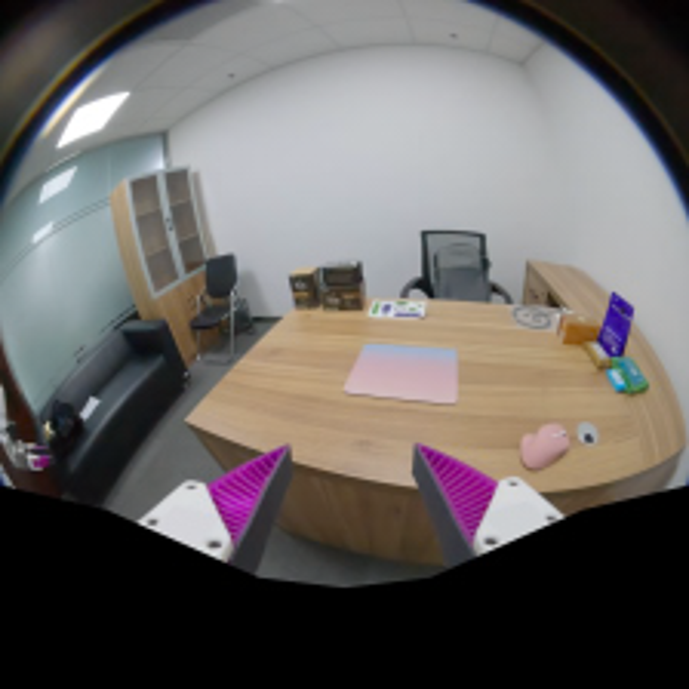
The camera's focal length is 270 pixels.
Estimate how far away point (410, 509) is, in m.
0.444
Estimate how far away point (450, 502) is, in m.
0.089
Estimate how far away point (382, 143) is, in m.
1.567
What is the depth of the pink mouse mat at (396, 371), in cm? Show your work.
Real size ≈ 26.0 cm
Edges: (353, 369), (457, 376)
Size in pixels = sqrt((457 - 353)^2 + (376 - 369)^2) = 104 px
Depth = focal length * real size / size in pixels = 270 * 26.0 / 104 = 67.5 cm
